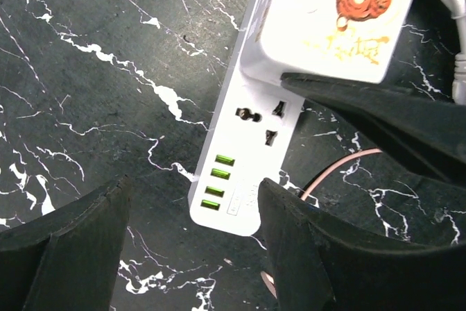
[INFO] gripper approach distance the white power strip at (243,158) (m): 0.034
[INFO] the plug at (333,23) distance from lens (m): 0.121
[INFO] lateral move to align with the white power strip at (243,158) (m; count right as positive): +0.031
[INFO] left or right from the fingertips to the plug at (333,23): right
